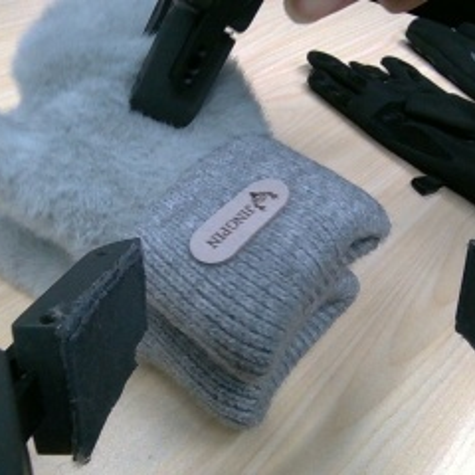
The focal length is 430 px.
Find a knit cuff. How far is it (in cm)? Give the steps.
Location: (242, 224)
Opposite edges: (178, 328), (316, 165)
Apparent span = √((316 − 178)² + (328 − 165)²) = 214 px
Actual span ≈ 6.9 cm
Depth = focal length × actual span / apparent span = 430 × 6.9 / 214 = 13.9 cm
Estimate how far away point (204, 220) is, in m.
0.133
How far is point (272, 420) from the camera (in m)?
0.164
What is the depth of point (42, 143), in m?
0.147
